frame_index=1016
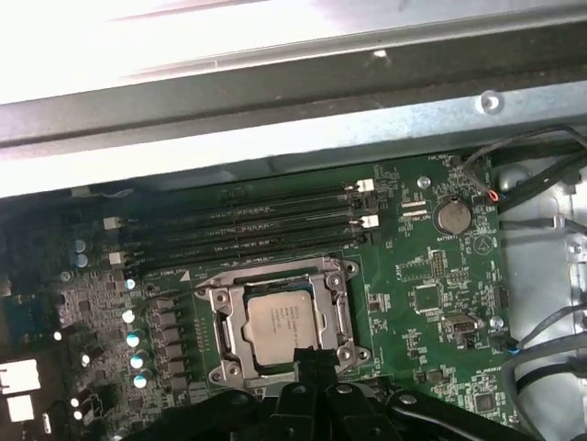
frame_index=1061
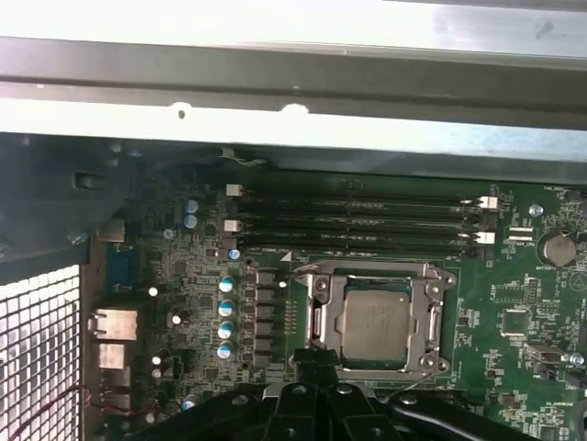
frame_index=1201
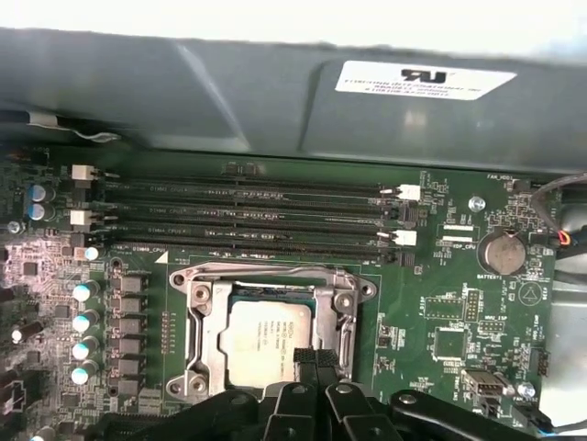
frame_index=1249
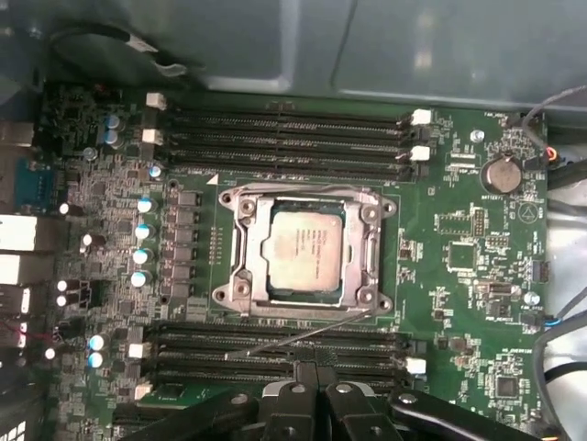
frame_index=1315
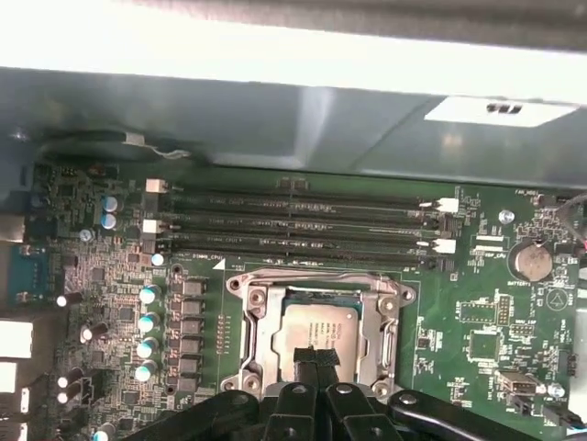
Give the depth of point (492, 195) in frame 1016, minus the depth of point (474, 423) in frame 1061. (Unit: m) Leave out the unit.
0.113
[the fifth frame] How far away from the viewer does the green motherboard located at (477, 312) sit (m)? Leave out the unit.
0.203
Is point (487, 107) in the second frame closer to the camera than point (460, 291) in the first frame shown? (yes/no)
Yes
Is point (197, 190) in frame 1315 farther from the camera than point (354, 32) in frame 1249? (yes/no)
Yes
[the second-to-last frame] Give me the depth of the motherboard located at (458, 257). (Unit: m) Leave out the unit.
0.216
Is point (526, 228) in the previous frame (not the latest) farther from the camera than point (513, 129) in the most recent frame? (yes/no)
Yes
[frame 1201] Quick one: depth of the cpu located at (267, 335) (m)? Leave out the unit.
0.179
